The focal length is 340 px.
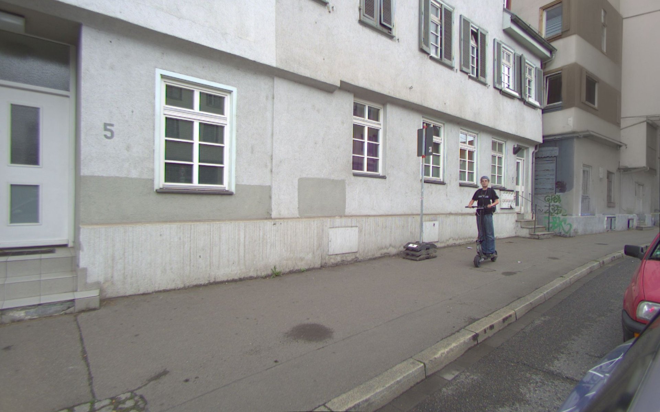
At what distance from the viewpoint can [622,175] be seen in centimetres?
1500

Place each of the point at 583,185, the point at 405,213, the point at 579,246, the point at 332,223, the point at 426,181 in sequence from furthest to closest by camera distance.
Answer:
1. the point at 583,185
2. the point at 579,246
3. the point at 426,181
4. the point at 405,213
5. the point at 332,223

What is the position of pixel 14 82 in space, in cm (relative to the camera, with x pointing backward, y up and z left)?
(-455, 154, 414)

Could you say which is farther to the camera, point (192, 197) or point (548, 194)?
point (548, 194)

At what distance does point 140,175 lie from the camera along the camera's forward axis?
474 centimetres

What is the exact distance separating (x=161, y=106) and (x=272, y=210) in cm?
233

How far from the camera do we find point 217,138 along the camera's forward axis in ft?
18.1

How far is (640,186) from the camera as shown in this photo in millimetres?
16834

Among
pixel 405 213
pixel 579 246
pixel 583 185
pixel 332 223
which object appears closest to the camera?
pixel 332 223

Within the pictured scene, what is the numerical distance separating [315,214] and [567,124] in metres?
12.2

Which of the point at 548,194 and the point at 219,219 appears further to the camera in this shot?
the point at 548,194

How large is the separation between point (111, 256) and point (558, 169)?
15.4 meters

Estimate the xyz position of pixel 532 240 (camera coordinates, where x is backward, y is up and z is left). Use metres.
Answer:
(-11.24, -1.23, -6.81)

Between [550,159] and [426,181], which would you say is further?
[550,159]

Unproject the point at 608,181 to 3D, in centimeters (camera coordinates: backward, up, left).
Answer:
(-1484, 86, -1233)

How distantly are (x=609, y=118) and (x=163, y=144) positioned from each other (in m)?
17.5

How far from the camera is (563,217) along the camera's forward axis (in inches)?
532

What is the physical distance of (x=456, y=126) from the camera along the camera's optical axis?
10.0 metres

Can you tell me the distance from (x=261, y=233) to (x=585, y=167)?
14.3 metres

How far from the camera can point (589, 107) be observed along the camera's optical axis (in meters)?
13.6

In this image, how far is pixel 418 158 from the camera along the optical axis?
28.9 feet

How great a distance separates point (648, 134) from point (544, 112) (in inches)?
277

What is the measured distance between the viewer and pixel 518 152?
12730mm
